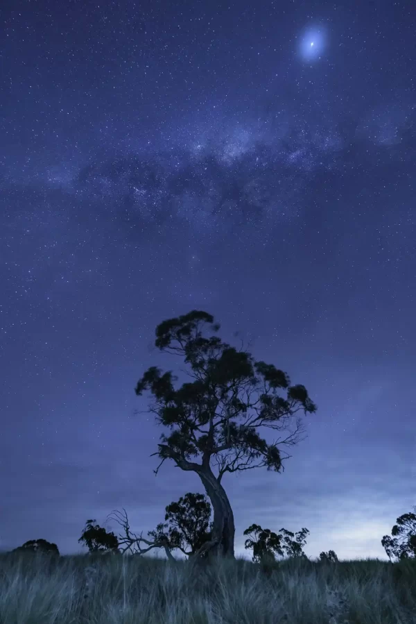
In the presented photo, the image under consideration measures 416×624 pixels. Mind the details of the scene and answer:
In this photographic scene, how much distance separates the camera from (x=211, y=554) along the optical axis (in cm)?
2181

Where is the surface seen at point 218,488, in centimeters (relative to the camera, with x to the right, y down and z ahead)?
(56, 918, 2462)

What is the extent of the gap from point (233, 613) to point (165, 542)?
64.1ft

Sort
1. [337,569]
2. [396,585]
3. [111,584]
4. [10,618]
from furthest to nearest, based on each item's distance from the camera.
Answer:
[337,569] > [396,585] > [111,584] > [10,618]

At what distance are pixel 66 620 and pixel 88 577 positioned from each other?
8.89 feet

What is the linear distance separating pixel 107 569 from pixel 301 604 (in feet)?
14.1

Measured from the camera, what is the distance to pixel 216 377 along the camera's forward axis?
27.9m

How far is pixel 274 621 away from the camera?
5.68 metres

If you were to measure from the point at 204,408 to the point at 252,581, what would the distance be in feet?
59.8

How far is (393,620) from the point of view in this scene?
6.47 meters

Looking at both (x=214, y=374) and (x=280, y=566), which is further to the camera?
(x=214, y=374)

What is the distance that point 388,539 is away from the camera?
43812 millimetres

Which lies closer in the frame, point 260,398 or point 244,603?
point 244,603

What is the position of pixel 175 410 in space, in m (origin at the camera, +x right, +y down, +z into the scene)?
(-1.89, 5.66, 27.28)

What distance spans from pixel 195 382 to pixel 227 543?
8836 millimetres

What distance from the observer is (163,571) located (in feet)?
33.4

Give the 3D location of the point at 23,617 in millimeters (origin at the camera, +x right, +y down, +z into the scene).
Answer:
(-1895, 3141, 4883)

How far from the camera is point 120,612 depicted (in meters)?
5.56

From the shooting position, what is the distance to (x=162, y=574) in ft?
31.6

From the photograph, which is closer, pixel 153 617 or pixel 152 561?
pixel 153 617

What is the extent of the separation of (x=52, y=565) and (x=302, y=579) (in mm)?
7968

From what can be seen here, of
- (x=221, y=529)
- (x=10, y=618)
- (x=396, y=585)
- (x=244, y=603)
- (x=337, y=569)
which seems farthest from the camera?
(x=221, y=529)

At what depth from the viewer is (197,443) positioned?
26672 millimetres
